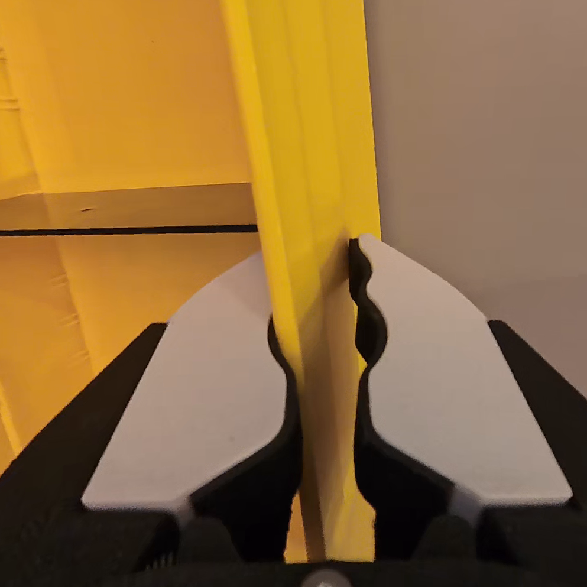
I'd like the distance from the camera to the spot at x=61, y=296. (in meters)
Maybe 0.267 meters.

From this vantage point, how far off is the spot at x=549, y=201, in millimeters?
Close to 156 millimeters.

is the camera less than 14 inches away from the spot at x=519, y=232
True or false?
true

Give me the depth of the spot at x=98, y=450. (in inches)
Around 2.9 inches.

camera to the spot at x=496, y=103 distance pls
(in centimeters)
Around 15.3 centimeters.

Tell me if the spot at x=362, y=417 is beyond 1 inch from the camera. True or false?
true

